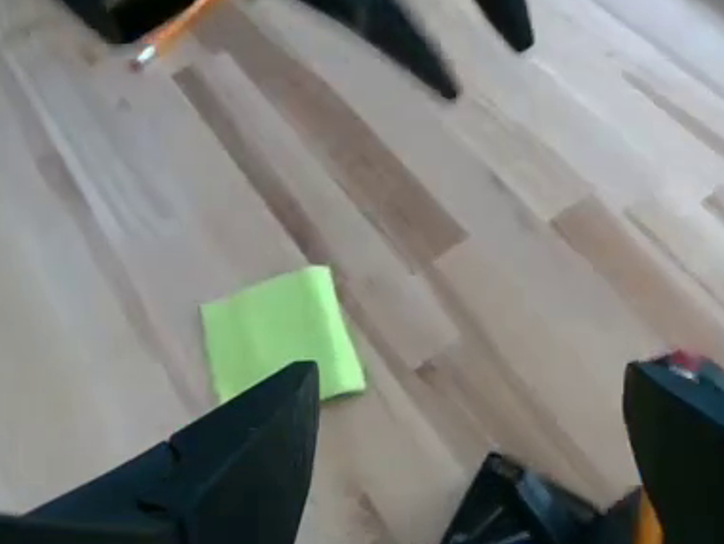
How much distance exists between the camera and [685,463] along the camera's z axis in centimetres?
8.2

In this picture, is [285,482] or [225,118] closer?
[285,482]

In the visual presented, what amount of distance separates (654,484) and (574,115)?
0.370 metres

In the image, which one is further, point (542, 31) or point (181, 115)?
point (542, 31)

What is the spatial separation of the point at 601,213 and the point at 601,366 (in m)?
0.103

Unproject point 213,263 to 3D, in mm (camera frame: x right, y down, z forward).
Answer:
(-84, -5, 367)

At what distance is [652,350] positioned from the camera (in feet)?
1.057

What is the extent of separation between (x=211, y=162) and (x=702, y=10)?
1.310ft

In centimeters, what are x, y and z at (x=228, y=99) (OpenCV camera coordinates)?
(-9.0, -11.8, 43.7)

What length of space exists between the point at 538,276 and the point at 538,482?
0.124m

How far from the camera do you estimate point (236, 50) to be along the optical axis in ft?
1.525

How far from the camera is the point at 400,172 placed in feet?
1.301

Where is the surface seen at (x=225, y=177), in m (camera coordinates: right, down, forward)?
(-0.085, -0.059, 0.401)

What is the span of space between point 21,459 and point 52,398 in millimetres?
31

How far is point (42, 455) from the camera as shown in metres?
0.312

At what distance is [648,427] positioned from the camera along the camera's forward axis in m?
0.092

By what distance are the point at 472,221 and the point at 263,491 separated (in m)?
0.310

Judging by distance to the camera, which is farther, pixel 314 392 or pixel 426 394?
pixel 426 394

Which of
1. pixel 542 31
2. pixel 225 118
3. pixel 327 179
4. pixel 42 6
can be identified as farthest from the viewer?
pixel 42 6

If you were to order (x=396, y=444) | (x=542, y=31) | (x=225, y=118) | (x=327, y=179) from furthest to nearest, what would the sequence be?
1. (x=542, y=31)
2. (x=225, y=118)
3. (x=327, y=179)
4. (x=396, y=444)

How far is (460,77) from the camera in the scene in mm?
441

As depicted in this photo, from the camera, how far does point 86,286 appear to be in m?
0.362

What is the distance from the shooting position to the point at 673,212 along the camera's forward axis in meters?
0.370
